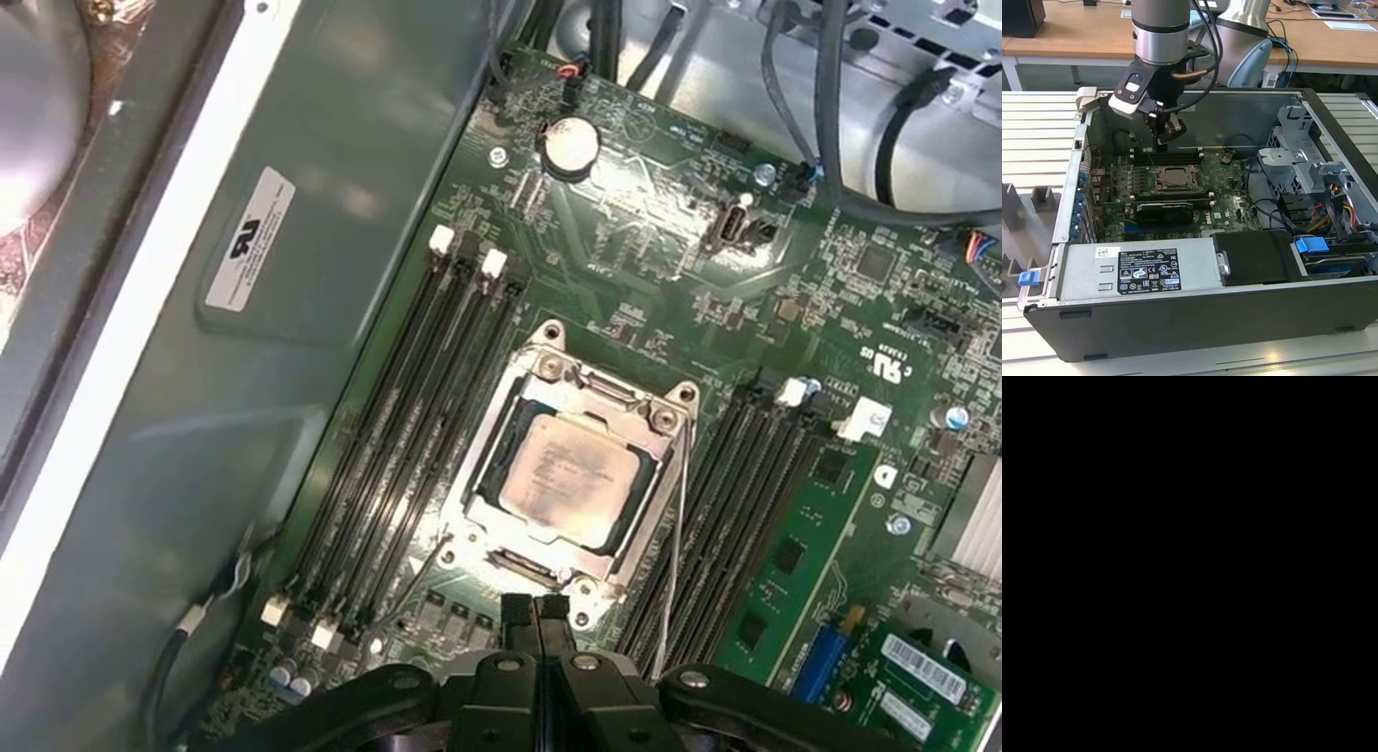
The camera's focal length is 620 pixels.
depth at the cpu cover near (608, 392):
9.0 in
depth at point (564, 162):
9.1 in
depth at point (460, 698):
4.2 in
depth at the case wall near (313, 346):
7.6 in
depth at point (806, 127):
9.7 in
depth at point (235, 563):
8.6 in
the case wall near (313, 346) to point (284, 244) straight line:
2.1 in
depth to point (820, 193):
9.2 in
